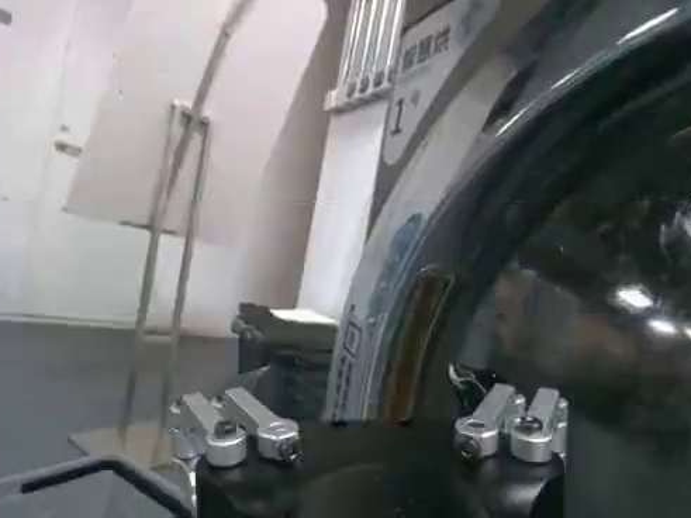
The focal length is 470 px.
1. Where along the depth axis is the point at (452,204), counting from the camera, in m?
Around 0.30 meters.
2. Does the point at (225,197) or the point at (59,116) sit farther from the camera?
The point at (59,116) is deeper.
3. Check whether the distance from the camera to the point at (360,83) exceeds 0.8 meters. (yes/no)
Yes.
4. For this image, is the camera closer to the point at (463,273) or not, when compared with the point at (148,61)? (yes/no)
Yes.
